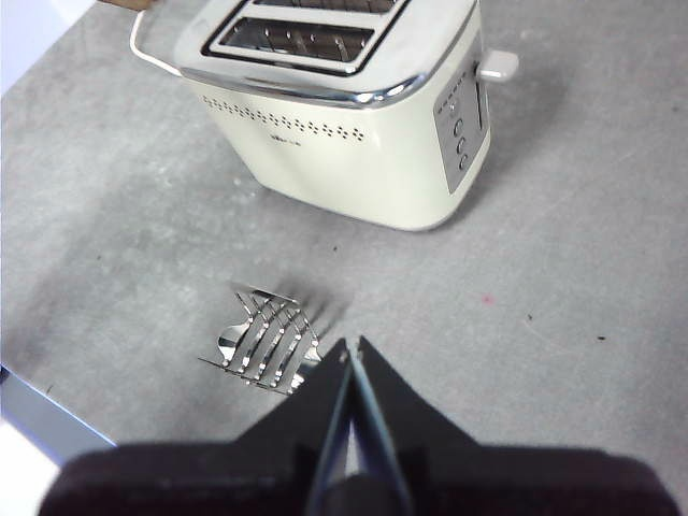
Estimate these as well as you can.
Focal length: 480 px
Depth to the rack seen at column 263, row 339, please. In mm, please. 455mm
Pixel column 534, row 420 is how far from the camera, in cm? 35.5cm
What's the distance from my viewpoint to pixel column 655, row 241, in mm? 395mm
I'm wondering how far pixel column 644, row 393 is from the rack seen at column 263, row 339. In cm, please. 31.1cm
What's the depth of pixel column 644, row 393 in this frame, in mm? 343mm
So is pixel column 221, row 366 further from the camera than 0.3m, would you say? Yes
